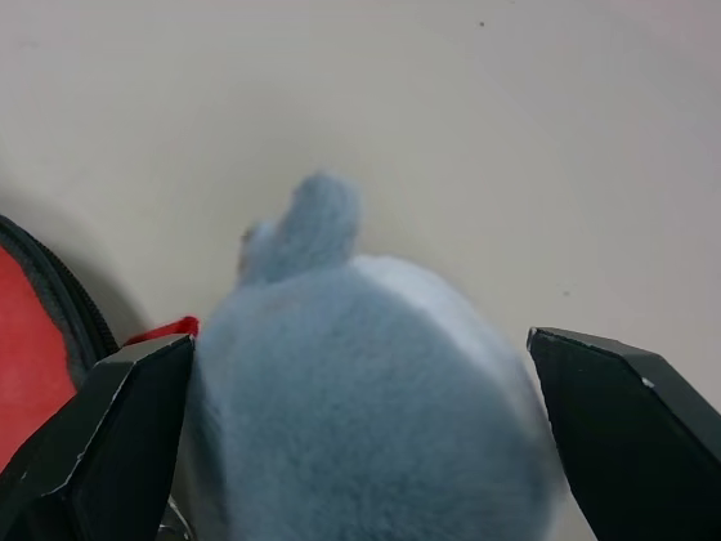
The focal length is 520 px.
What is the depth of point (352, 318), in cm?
8.6
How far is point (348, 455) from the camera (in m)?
0.078
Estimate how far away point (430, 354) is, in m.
0.083
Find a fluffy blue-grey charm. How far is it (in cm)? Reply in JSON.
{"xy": [367, 445], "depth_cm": 7.8}
